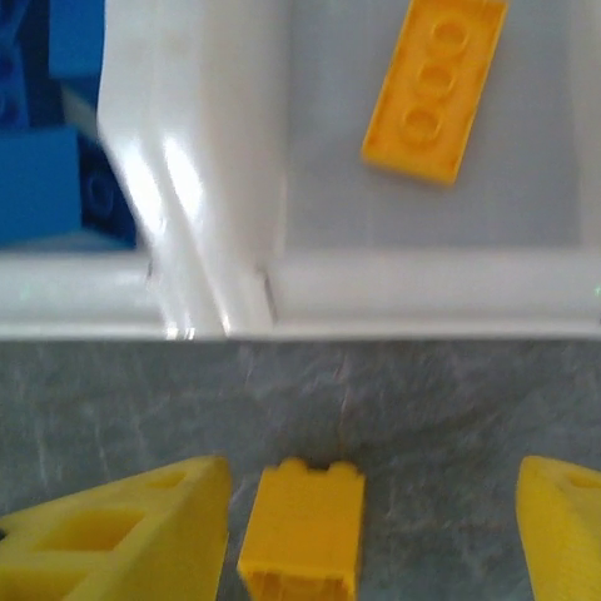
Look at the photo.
If the square yellow lego at column 299, row 551 were pushed straight away from the long yellow lego at column 420, row 130, which way would it move from the camera's view, right or left?
A. left
B. right
=> A
If the robot visits the long yellow lego at column 420, row 130 first and then the square yellow lego at column 299, row 551, which way does it travel between them, right or left?
A. left
B. right
=> A
Would a small leftward step of the gripper, as seen by the wrist camera, shrink its side-to-side gap to the blue lego at column 77, row 21?
A. yes
B. no
=> A
